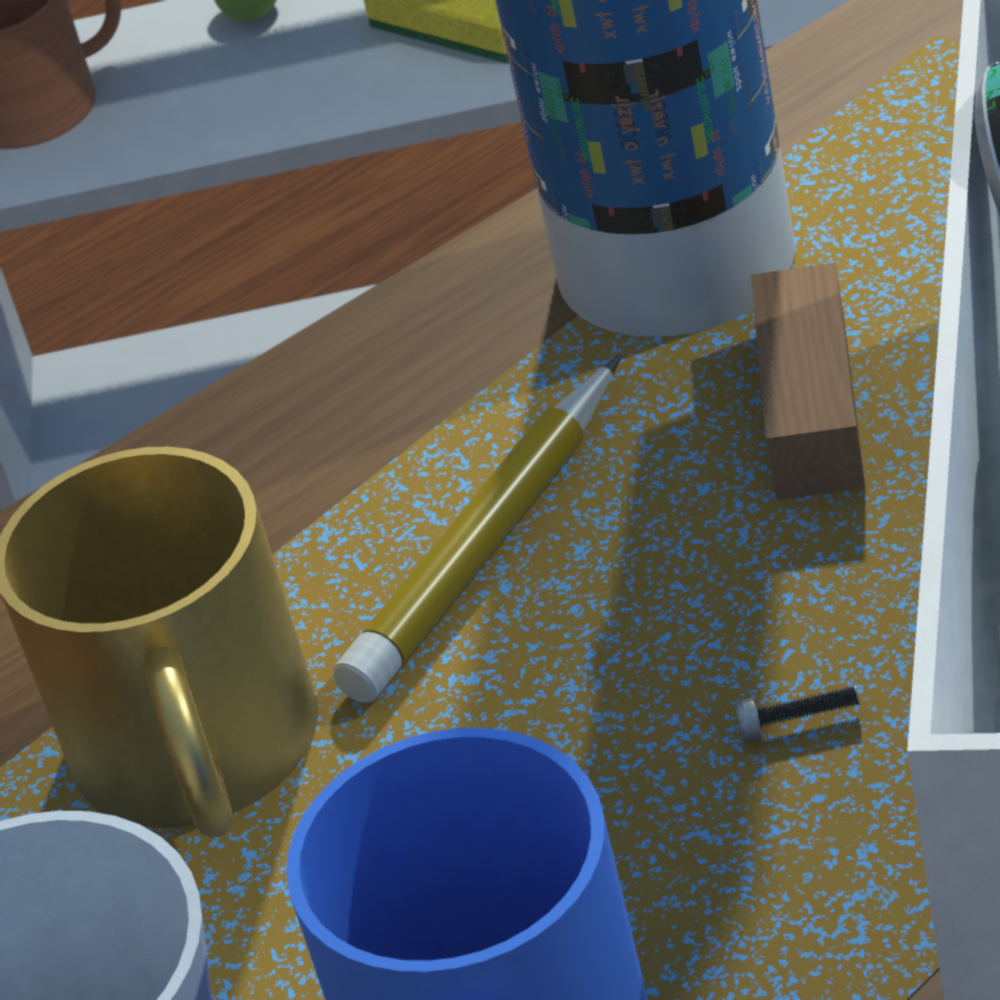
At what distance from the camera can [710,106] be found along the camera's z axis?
96.6 centimetres

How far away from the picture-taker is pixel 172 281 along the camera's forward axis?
242.3 cm

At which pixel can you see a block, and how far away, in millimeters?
(806, 382), 950 millimeters

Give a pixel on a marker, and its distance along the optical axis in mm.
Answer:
(468, 542), 942 mm

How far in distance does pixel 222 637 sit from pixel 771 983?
0.17m

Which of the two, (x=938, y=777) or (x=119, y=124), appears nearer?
(x=938, y=777)

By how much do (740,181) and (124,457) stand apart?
213 mm

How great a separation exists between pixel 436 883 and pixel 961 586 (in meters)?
0.15

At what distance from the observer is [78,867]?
0.80 m

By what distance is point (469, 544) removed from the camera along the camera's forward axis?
0.94 meters

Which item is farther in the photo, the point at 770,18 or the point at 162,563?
the point at 770,18

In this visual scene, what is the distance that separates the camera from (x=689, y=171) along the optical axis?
3.202 ft

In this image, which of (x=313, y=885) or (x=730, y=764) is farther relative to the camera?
(x=730, y=764)

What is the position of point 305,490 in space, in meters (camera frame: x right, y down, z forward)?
(-0.059, -0.003, 0.993)

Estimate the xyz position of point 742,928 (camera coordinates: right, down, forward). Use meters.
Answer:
(0.061, 0.108, 0.834)

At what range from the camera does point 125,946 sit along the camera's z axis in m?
0.81

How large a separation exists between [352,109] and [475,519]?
3.703 feet

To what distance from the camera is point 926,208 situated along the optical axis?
40.91 inches

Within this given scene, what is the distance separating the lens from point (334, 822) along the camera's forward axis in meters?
0.77
